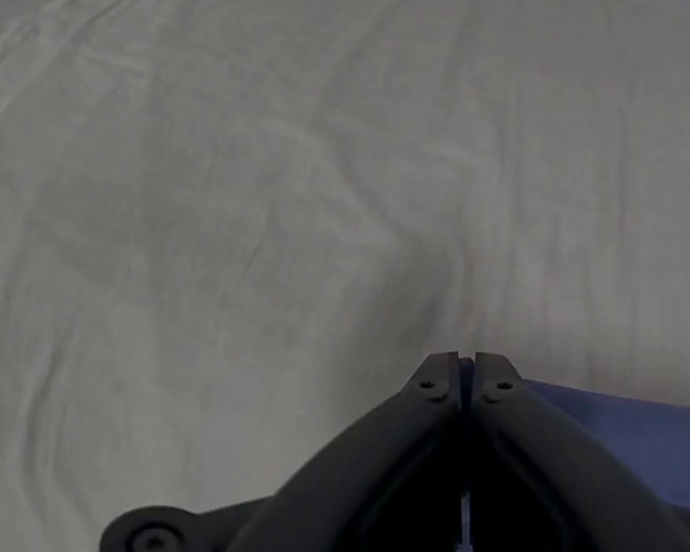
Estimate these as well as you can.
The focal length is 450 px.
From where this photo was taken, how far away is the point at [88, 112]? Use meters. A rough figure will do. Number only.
0.39

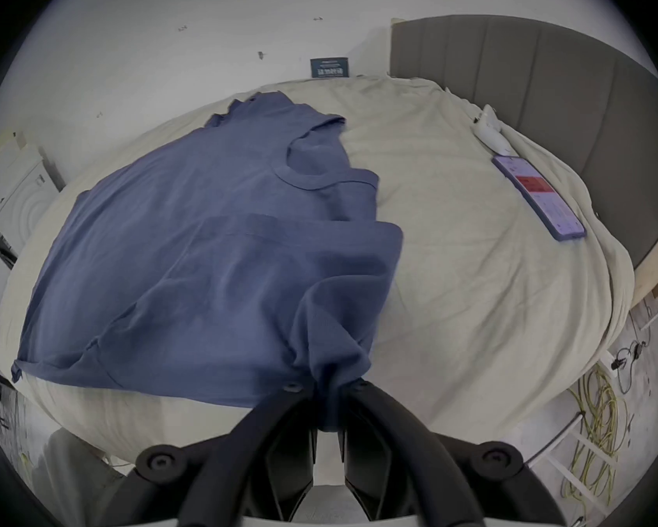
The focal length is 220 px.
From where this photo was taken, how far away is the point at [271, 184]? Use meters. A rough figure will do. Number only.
0.22

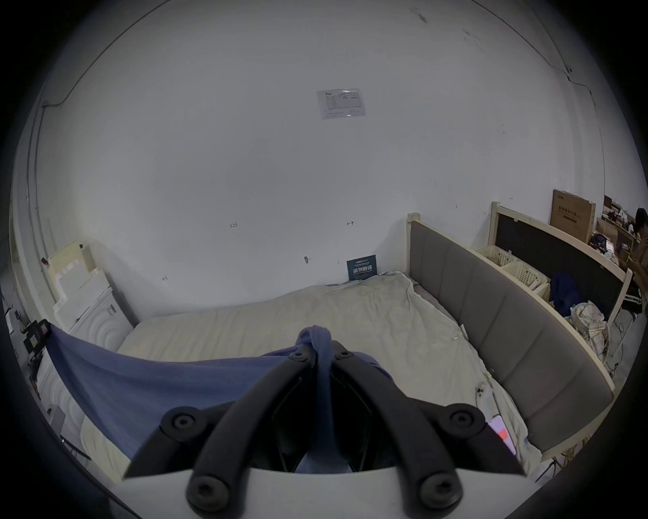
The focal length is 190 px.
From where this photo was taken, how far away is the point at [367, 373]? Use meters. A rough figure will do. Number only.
0.07

